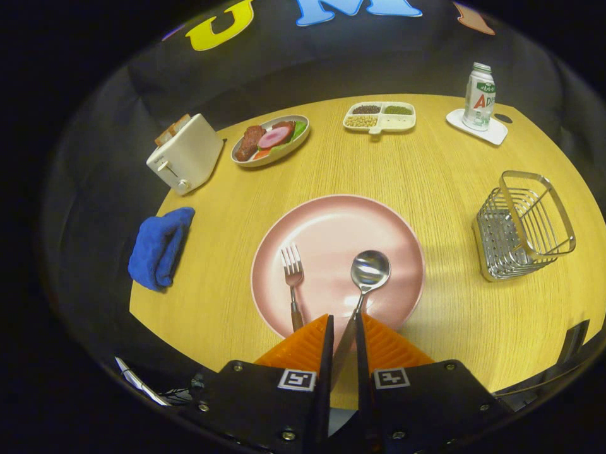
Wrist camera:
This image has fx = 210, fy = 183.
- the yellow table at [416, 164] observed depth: 28.1 cm
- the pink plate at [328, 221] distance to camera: 25.9 cm
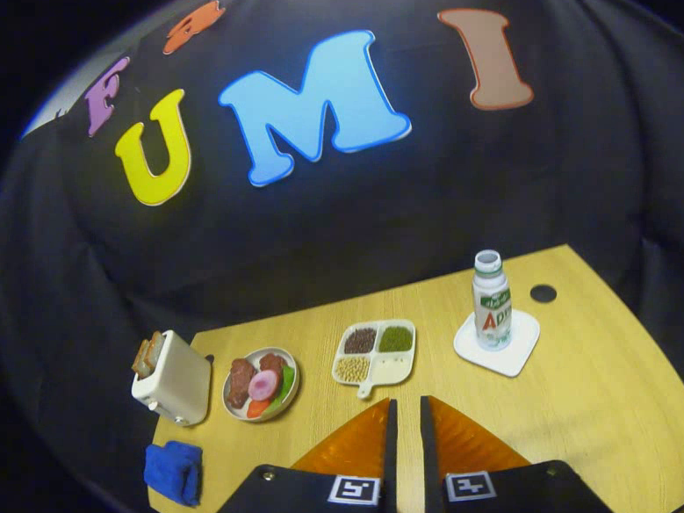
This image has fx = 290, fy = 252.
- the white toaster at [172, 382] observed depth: 46.5 cm
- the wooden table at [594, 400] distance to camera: 23.1 cm
